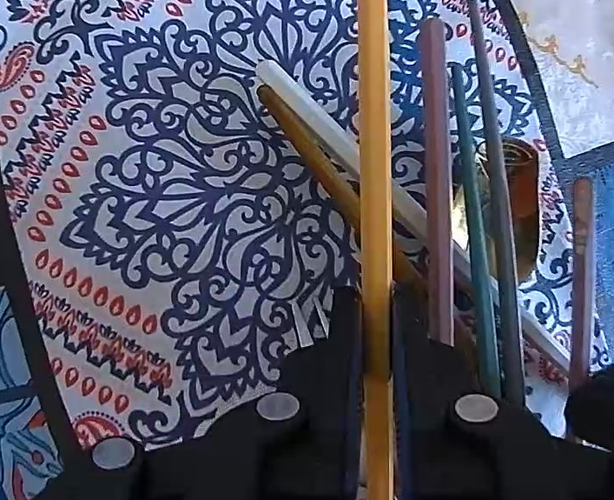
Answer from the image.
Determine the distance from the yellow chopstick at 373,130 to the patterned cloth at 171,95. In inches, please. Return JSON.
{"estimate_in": 2.6}
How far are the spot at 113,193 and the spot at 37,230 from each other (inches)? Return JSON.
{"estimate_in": 1.0}
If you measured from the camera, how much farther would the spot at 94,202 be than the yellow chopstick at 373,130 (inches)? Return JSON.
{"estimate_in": 1.1}
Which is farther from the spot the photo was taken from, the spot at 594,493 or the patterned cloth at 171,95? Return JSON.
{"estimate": "patterned cloth at 171,95"}
